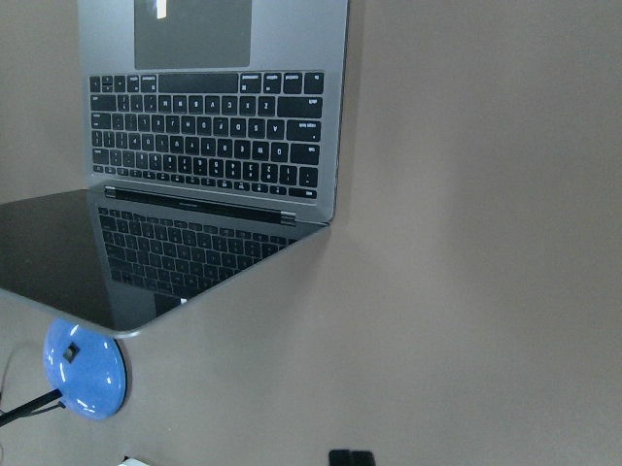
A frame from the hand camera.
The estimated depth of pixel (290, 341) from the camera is 41.2 cm.
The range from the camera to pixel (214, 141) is 40.4 cm.
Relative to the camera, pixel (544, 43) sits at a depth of 28.4 cm.
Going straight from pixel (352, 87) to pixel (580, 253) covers 19.8 cm.
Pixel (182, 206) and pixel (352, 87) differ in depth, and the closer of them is pixel (352, 87).
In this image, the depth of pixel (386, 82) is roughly 33.3 cm.
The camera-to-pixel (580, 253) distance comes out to 29.3 cm.
